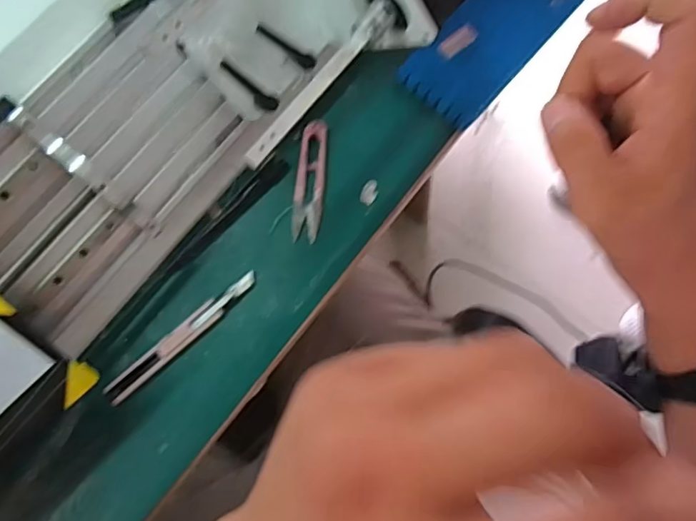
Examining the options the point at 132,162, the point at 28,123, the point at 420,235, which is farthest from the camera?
the point at 420,235

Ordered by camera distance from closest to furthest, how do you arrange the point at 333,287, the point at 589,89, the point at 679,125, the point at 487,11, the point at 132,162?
the point at 679,125 → the point at 589,89 → the point at 132,162 → the point at 333,287 → the point at 487,11

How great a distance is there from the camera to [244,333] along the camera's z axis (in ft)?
1.45

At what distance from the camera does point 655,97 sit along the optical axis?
259mm

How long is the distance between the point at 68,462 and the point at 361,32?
1.245 ft

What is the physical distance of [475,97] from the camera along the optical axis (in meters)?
0.48

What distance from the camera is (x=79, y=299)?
0.40 m

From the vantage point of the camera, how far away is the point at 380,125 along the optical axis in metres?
0.49

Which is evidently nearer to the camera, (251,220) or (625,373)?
(625,373)

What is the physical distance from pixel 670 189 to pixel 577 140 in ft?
0.16

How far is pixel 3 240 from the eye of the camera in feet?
1.20

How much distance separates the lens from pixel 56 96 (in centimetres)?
35.6

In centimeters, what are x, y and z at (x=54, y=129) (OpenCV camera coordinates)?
(-18.7, -8.4, 35.5)

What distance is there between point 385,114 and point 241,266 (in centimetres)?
18.3

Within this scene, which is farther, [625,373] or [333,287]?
[333,287]

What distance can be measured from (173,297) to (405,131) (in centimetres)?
24.1

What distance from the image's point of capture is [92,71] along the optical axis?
0.37 metres

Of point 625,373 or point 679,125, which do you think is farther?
point 625,373

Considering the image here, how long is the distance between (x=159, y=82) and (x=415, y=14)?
18.4cm

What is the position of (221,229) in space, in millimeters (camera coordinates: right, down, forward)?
(-106, -26, 466)

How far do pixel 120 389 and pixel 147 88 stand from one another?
0.23m

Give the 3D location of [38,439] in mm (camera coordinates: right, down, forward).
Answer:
(-238, 138, 427)

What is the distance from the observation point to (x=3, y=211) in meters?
0.36
